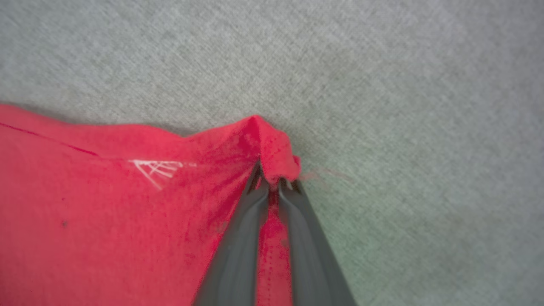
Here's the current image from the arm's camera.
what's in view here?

cloth, gripper fingers, textured surface

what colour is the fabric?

pinkish red

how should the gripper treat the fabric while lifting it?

keep the pinch, lift slowly

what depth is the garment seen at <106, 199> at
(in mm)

89 millimetres.

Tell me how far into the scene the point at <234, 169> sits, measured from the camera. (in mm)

89 millimetres.

